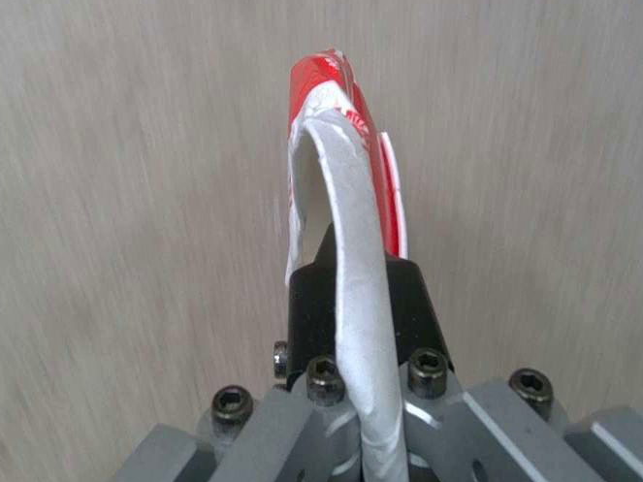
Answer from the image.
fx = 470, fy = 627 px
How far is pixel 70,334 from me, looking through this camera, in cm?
Somewhere near 25.3 centimetres.
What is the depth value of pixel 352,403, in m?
Roughly 0.096 metres from the viewpoint.
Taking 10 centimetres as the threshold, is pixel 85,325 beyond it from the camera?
Yes
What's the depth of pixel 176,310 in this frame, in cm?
The depth is 25.8 centimetres.
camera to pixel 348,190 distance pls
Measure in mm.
I'd say 123 millimetres.
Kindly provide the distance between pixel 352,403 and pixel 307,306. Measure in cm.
It's about 2.6 centimetres.
